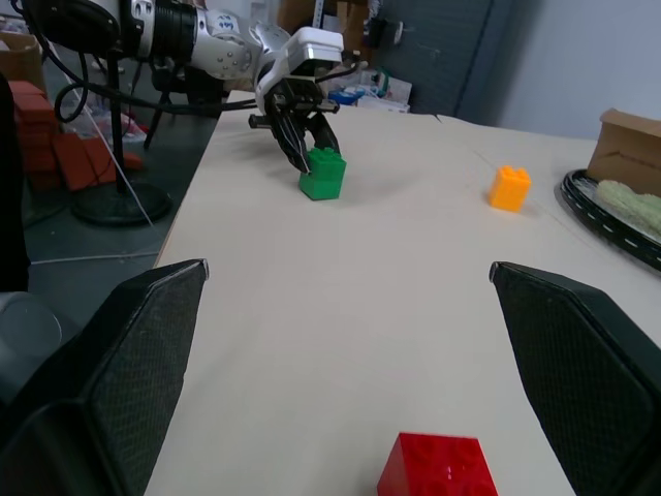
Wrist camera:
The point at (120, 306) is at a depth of 2.7 in.
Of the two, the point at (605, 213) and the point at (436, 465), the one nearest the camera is the point at (436, 465).
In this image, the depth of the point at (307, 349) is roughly 8.9 in.
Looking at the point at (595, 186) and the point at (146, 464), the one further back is the point at (595, 186).
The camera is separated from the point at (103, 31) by 13.6 in.
